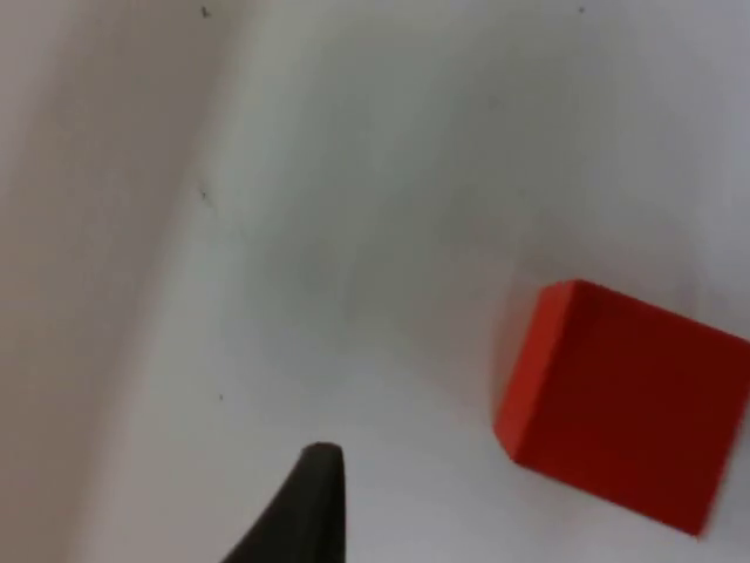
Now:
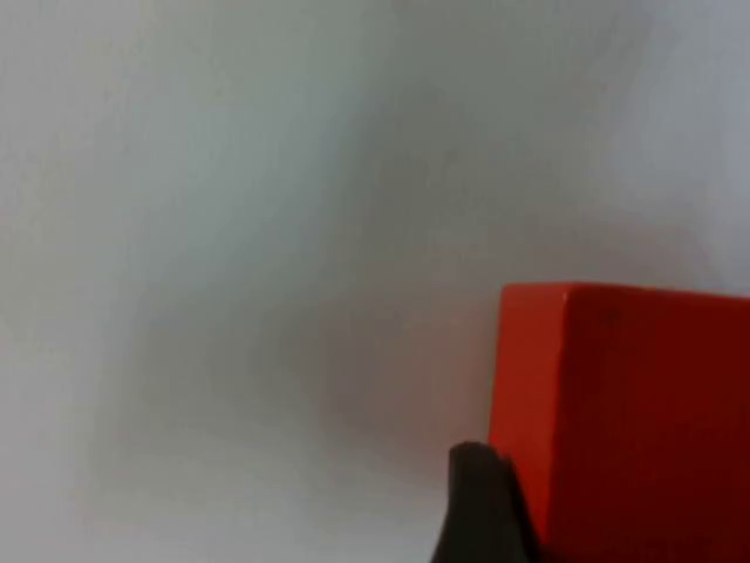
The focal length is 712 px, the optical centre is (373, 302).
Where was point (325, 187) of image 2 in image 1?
[440, 202]
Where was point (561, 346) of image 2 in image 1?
[567, 287]
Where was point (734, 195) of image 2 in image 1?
[700, 216]
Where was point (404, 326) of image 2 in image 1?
[484, 288]
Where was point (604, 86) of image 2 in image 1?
[617, 146]
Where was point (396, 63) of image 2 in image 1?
[488, 130]
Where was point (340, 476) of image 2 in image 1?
[440, 377]
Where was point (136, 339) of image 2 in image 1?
[325, 287]
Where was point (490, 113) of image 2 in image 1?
[544, 160]
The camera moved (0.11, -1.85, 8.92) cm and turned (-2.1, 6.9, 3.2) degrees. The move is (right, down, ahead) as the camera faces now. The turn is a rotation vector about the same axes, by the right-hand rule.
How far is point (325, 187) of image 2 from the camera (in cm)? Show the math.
In image 1: (440, 202)
Lens distortion: small
Corrected for the turn = (440, 202) rotated by (2.1, -6.9, -3.2) degrees = (348, 174)
Disparity in x = 348 - 325 = 23 px
Pixels from centre = 348 - 373 = -25 px
Depth = (focal length · move right - pixels from centre · move ahead) / disparity = (712 · 0.11 - (-25) · 8.92) / 23 = (78.32 - (-223)) / 23 = 301.32 / 23 = 13.1 cm
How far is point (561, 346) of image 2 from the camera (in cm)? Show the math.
In image 1: (567, 287)
Lens distortion: small
Corrected for the turn = (567, 287) rotated by (2.1, -6.9, -3.2) degrees = (476, 253)
Disparity in y = 253 - 346 = -93 px
Pixels from centre = 253 - 302 = -49 px
Depth = (focal length · move down - pixels from centre · move ahead) / disparity = (712 · (-1.85) - (-49) · 8.92) / (-93) = (-1317.2 - (-437.08)) / (-93) = -880.12 / (-93) = 9.5 cm
